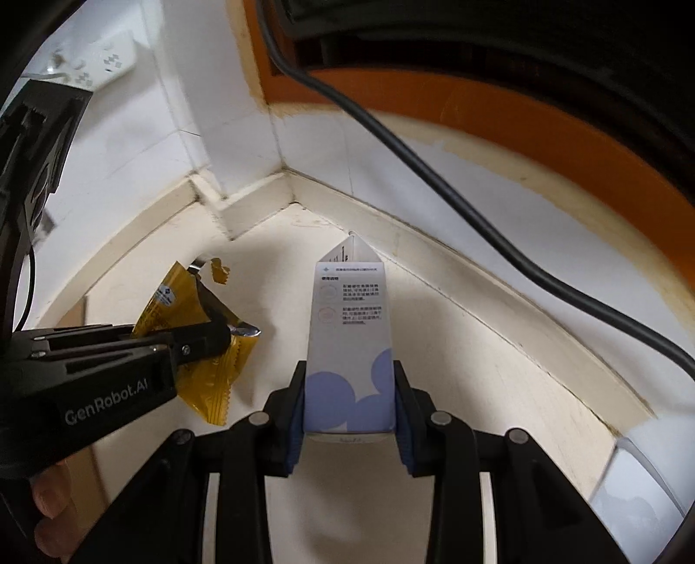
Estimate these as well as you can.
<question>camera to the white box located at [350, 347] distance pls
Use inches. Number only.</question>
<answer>4.3</answer>
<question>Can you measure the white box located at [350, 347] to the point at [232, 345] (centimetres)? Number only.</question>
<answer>7.7</answer>
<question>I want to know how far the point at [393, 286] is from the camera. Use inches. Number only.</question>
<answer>8.2</answer>
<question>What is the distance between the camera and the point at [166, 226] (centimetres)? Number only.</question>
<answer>31.9</answer>
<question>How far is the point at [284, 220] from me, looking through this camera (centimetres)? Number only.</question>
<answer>27.8</answer>
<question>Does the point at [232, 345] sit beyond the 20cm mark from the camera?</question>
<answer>no</answer>
